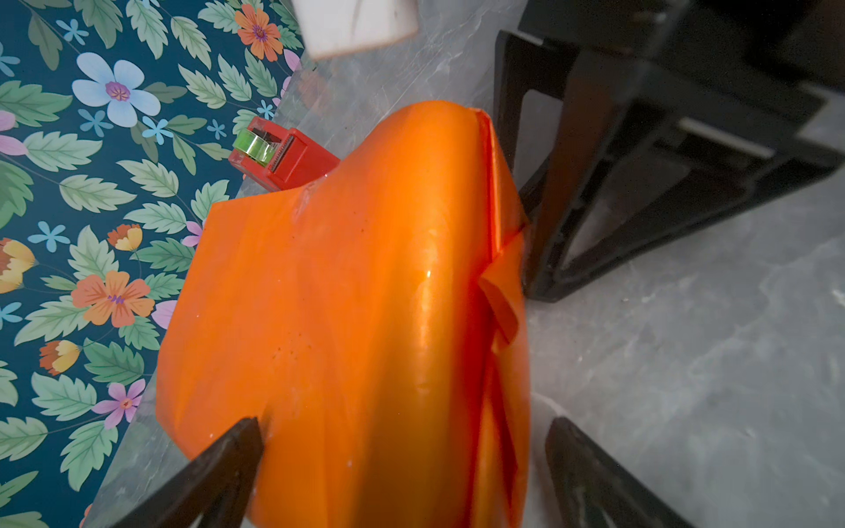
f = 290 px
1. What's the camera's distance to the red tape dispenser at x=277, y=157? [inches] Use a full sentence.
The camera's distance to the red tape dispenser at x=277, y=157 comes out to 9 inches.
